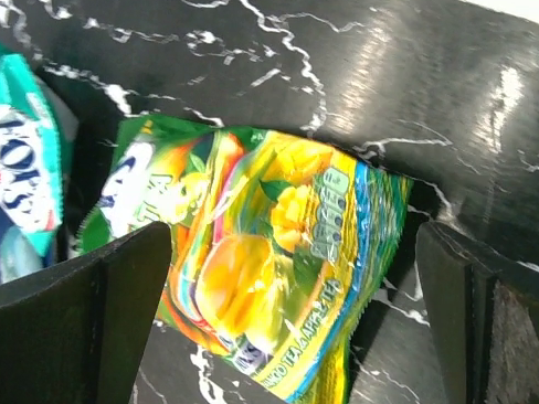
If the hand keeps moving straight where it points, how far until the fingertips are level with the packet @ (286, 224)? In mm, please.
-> 18 millimetres
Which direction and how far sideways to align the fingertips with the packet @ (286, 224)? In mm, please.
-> left 4 millimetres
